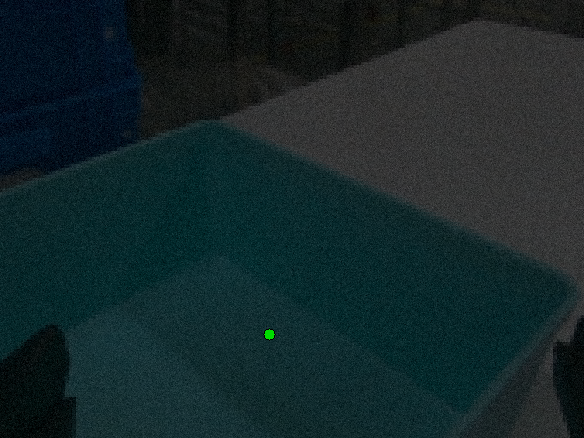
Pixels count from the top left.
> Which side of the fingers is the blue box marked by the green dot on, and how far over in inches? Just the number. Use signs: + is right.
-0.3
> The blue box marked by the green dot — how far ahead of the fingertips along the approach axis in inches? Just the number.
7.5
